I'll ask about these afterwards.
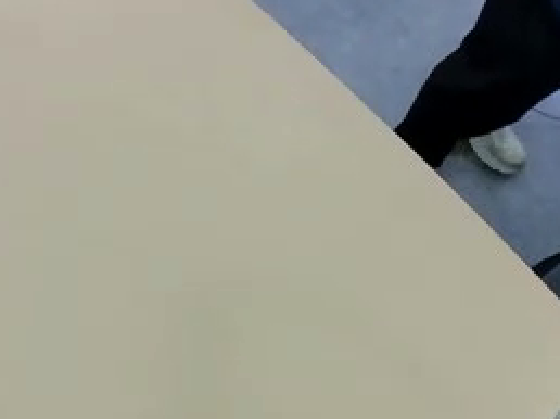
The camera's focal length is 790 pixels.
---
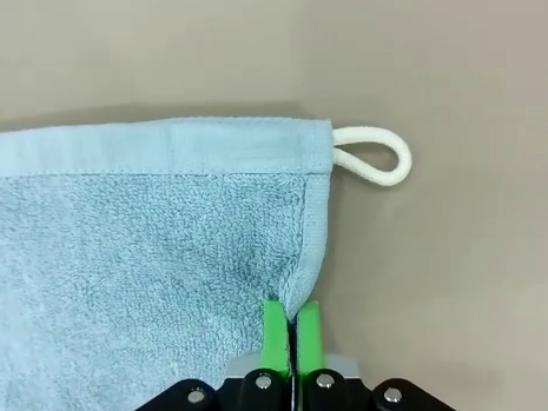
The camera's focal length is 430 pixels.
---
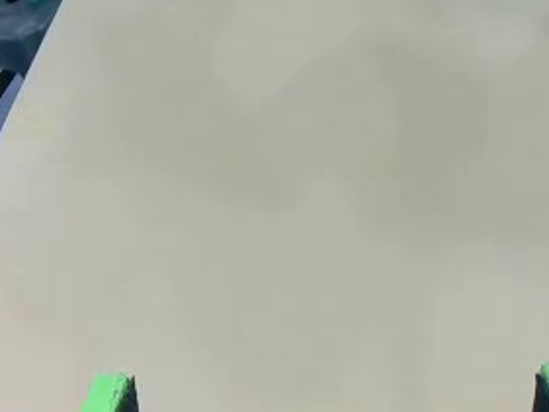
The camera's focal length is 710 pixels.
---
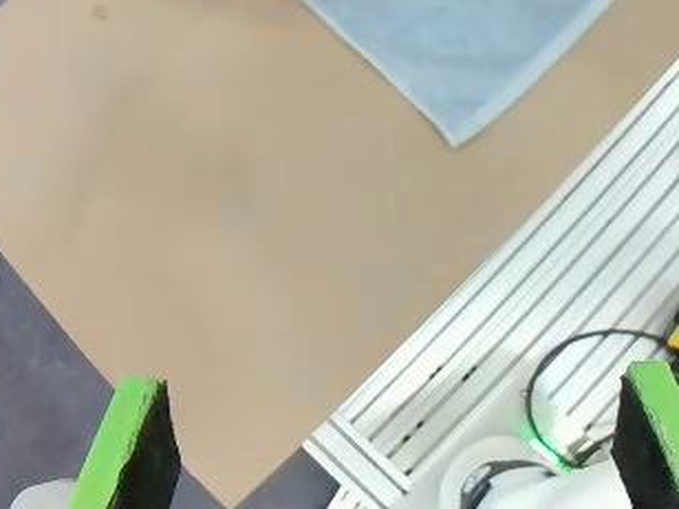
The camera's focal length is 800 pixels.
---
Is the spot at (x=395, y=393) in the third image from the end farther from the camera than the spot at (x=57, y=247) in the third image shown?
no
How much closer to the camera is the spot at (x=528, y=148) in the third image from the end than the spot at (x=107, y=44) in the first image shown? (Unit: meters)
0.788 meters
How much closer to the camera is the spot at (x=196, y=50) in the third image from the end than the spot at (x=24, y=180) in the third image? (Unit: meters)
0.389 meters
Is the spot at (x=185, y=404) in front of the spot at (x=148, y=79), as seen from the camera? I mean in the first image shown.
yes
